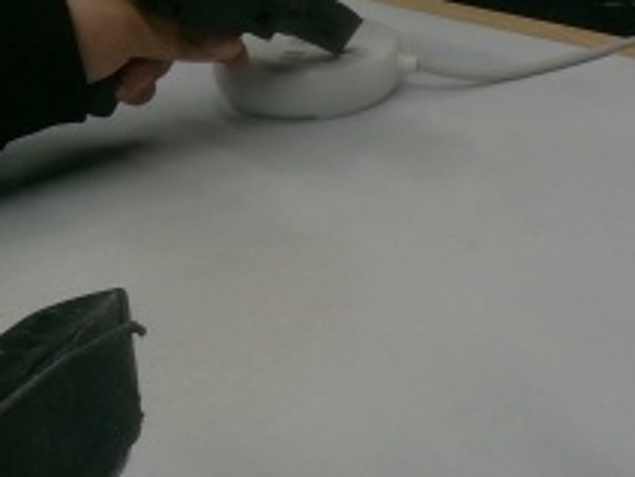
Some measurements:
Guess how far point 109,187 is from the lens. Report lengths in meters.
0.341 m
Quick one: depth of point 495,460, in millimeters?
181 mm
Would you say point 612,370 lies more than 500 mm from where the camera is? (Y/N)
N
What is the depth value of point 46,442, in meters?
0.069 m
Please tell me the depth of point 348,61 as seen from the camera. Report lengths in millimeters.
378 mm
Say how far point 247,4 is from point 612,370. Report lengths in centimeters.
22.8 cm
